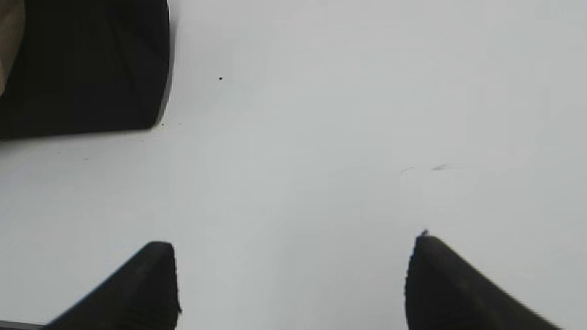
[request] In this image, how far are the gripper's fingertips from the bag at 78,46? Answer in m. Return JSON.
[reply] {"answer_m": 0.316}
